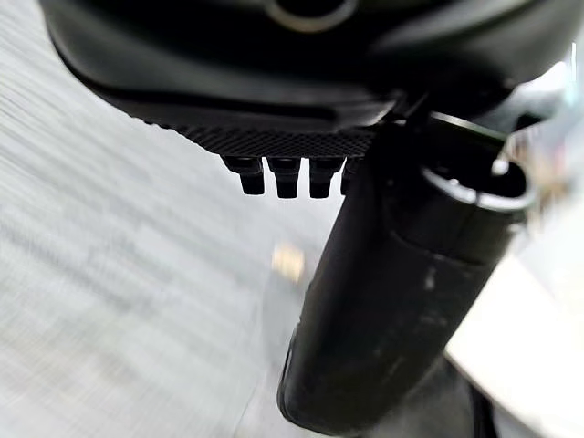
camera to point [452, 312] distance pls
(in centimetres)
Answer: Around 6.0 centimetres
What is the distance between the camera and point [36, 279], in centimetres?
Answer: Around 57.4 centimetres
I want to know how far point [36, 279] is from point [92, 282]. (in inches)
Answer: Around 3.8 inches
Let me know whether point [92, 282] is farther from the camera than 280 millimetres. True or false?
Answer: True
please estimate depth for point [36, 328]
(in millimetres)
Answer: Around 516 millimetres
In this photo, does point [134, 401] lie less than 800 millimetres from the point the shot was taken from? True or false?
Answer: True
